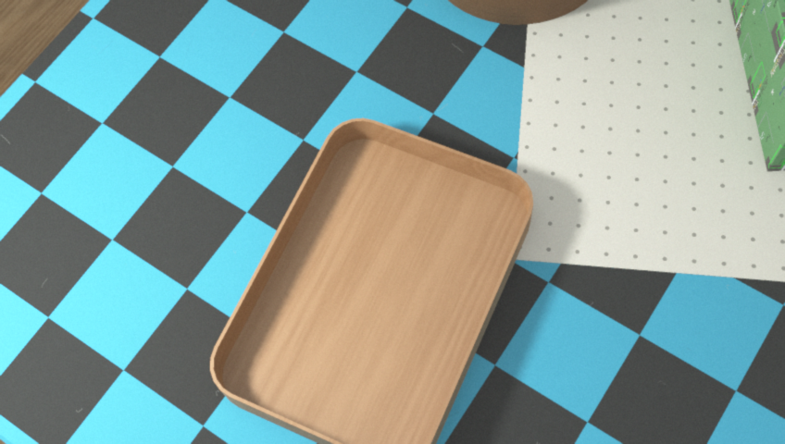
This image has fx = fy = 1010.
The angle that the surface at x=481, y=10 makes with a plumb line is 14°.
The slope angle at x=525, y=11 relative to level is 77°.
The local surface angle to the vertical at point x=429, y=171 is 90°.
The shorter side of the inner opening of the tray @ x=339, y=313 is 11.5 centimetres.
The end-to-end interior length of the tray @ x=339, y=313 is 16.4 centimetres.
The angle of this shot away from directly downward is 24°.
